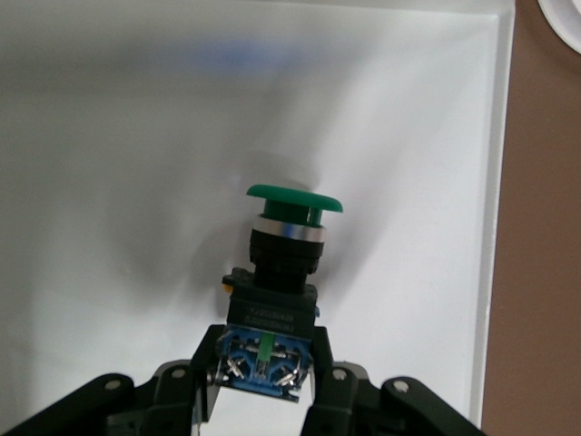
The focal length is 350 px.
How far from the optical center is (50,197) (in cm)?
16.7

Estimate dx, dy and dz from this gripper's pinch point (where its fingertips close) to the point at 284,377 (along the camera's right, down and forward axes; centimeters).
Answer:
(0.8, -0.3, -3.8)

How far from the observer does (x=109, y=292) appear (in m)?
0.176

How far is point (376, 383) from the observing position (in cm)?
20.1

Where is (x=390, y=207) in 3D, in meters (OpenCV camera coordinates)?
(0.052, -0.006, 0.188)

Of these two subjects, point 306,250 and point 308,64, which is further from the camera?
point 308,64

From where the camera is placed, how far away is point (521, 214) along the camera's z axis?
0.257m

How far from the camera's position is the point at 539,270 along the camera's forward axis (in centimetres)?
26.5

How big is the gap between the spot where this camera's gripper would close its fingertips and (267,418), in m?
0.059

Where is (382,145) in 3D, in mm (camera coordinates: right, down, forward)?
(47, -38, 183)

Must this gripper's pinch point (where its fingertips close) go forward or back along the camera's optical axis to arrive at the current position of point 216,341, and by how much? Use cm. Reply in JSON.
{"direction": "back", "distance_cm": 2.6}

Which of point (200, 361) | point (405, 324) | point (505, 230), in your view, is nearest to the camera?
point (200, 361)

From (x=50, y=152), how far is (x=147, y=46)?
67 millimetres

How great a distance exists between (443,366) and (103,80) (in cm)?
23.6

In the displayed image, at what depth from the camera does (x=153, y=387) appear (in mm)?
115

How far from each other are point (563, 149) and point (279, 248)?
247 millimetres

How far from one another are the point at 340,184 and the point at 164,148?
0.090 m

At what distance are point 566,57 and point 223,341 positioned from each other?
29.0 centimetres

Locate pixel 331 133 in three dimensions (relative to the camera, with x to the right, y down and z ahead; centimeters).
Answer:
(2.0, -4.4, 17.9)

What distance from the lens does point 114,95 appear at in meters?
0.164

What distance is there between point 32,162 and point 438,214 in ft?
0.674

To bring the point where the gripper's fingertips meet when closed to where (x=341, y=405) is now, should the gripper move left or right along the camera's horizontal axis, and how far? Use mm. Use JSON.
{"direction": "right", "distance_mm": 25}

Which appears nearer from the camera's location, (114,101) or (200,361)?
(200,361)

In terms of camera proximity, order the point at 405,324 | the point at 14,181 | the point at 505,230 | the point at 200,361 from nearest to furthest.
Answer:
the point at 200,361, the point at 14,181, the point at 405,324, the point at 505,230

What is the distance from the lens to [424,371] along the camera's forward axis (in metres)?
0.203

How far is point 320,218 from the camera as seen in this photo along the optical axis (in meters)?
0.141

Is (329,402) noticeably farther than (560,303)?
No
